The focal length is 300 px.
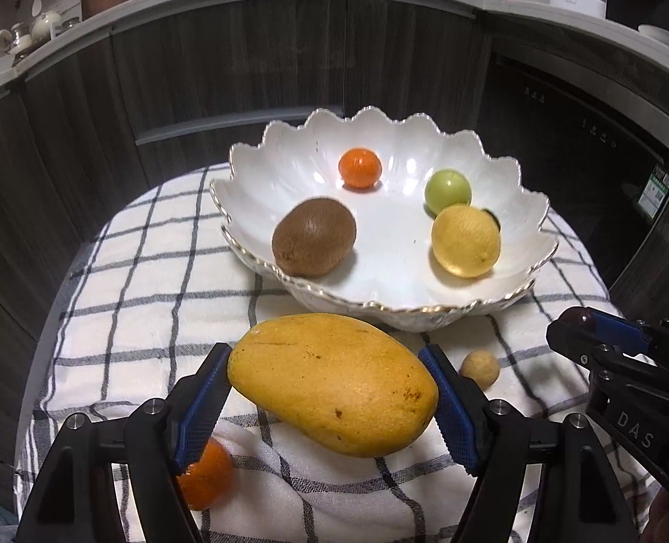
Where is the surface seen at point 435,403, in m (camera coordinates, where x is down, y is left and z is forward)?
(0.043, -0.033, 0.086)

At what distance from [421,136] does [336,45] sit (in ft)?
1.584

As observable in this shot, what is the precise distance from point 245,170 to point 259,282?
104 millimetres

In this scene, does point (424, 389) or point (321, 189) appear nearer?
point (424, 389)

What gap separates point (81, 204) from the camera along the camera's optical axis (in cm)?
72.3

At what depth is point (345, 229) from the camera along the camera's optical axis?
0.205 m

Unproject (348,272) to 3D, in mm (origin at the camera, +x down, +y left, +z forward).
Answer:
(1, -11, 231)

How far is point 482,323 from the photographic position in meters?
0.212

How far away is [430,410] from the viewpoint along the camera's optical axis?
3.30 inches

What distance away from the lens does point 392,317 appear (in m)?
0.154

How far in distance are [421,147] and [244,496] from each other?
0.372 meters

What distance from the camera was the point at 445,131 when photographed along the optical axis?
2.624 feet

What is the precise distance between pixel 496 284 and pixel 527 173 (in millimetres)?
589

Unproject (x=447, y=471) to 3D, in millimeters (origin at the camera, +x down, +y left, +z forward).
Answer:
(118, -68, 139)

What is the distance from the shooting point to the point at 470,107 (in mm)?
736

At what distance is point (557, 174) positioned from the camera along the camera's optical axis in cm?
49.8

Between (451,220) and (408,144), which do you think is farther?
(408,144)

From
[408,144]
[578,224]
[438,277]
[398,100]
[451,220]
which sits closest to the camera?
[451,220]

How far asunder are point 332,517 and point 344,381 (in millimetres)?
107

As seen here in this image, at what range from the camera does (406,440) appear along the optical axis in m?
0.078

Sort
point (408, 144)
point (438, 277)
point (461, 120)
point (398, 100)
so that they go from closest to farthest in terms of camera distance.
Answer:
point (438, 277) < point (408, 144) < point (398, 100) < point (461, 120)

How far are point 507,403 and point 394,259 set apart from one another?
181 millimetres

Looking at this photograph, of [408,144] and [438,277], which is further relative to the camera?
[408,144]
